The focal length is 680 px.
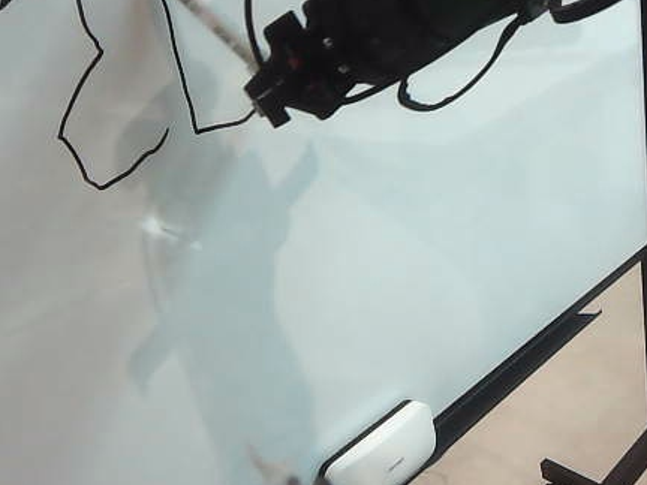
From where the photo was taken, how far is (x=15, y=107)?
0.414 meters

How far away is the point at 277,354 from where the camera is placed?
568mm

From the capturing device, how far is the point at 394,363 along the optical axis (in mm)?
660

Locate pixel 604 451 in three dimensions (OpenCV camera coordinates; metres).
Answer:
(0.627, 0.467, 1.495)

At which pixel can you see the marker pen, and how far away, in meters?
(192, 0), 0.464 meters

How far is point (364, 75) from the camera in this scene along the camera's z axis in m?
0.373

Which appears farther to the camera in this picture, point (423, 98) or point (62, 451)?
point (423, 98)

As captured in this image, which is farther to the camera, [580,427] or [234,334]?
[580,427]

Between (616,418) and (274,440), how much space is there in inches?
49.52

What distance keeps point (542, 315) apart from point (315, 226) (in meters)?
0.379

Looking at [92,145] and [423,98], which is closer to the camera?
[92,145]

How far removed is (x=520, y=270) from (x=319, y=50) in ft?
1.562

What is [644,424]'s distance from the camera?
1.534m

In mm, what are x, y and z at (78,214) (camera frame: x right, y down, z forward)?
(-156, -18, 448)

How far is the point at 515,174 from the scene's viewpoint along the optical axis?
727 millimetres

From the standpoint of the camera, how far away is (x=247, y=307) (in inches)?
21.32

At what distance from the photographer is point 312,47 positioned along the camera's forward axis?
0.369m

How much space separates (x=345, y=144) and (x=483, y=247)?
22.6 centimetres
